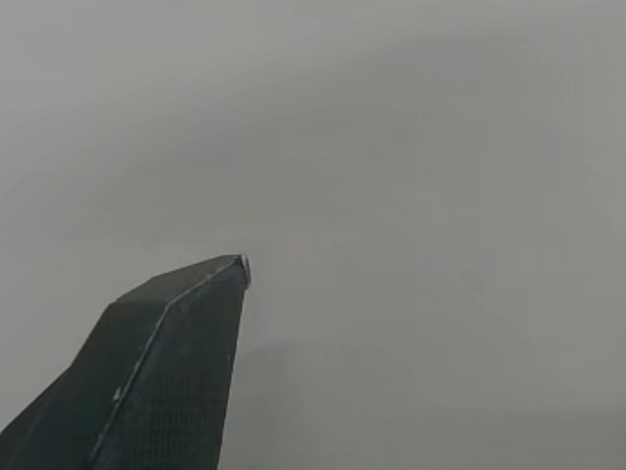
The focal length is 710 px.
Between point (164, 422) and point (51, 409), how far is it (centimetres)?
1.1cm
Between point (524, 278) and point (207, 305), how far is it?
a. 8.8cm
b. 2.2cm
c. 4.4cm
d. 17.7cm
c
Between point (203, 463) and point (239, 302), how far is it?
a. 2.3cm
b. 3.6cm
a
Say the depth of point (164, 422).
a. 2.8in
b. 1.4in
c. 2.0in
a
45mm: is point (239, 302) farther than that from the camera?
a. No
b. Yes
b
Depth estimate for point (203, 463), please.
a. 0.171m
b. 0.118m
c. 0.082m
c
